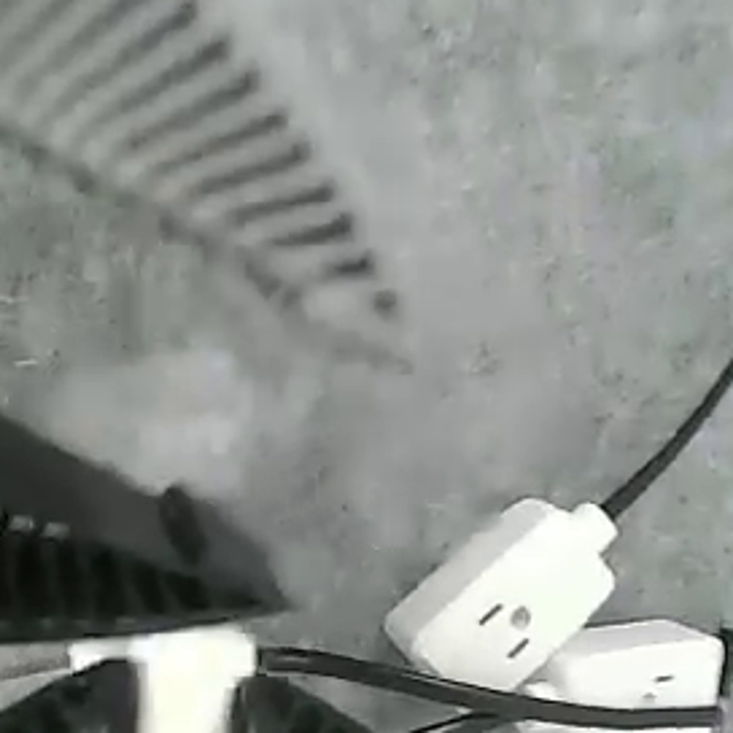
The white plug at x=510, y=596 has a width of 3.3 centimeters.
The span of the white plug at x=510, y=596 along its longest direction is 5.7 centimeters.
